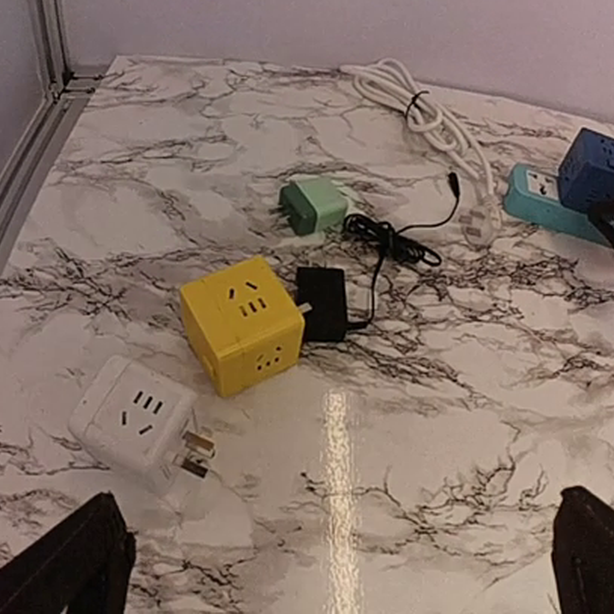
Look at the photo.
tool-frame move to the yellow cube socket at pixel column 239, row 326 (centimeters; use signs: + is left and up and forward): (5.8, -6.9, 18.8)
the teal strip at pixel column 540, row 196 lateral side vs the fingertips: right
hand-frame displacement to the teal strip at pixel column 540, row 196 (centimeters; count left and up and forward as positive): (-19.6, -4.8, 38.5)
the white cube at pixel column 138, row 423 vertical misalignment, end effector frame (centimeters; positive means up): -9.3
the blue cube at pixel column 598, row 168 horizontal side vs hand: right
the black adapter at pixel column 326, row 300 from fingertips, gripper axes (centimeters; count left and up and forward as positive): (0.8, -8.6, 25.0)
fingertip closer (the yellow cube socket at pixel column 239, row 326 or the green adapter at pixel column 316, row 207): yellow cube socket
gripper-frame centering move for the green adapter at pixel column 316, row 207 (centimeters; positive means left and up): (1.8, -4.3)
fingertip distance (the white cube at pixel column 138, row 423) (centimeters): 19.0
